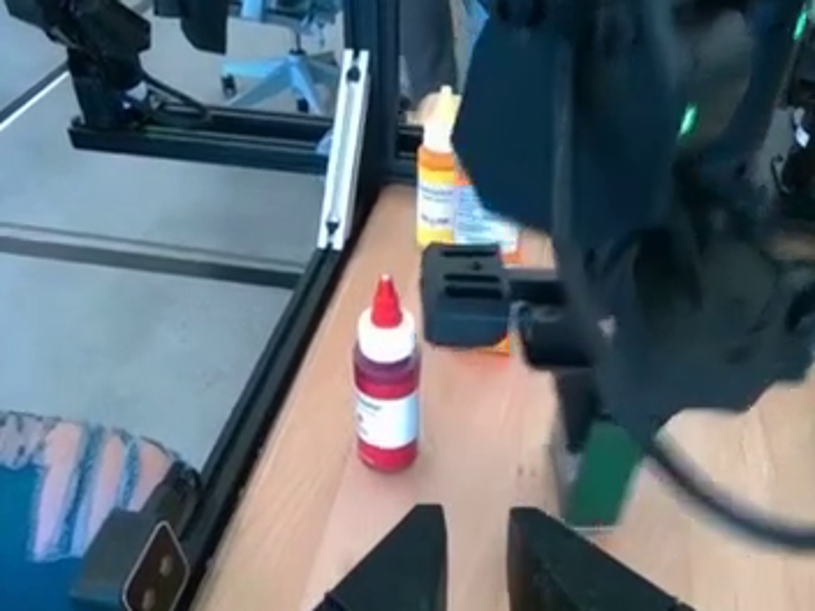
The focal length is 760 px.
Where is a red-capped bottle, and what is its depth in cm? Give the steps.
Location: (387, 385)
Edges: (353, 374), (420, 374)
Apparent span = 420 - 353 = 67 px
True span: about 3.3 cm
Depth = focal length * true span / apparent span = 760 * 3.3 / 67 = 37.4 cm
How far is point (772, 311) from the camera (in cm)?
24.2
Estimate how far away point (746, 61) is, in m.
0.212
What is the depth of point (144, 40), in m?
0.641
